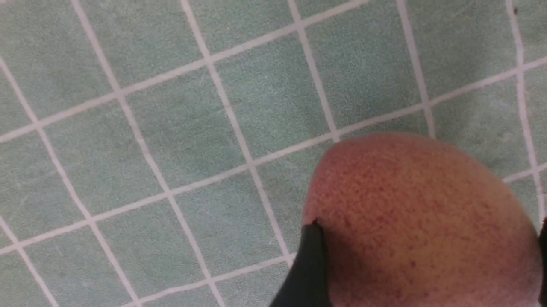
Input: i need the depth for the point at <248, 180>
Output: It's roughly 170 millimeters from the lens.
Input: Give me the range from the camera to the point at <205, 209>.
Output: Close to 173 millimeters.
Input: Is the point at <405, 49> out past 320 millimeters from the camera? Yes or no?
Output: no
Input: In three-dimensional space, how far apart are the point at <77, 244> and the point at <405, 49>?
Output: Close to 166 millimeters.
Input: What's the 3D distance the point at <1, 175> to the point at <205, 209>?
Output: Roughly 88 millimeters in a straight line.
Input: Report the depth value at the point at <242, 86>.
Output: 160 millimeters, roughly.
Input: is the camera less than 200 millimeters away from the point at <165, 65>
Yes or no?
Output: yes
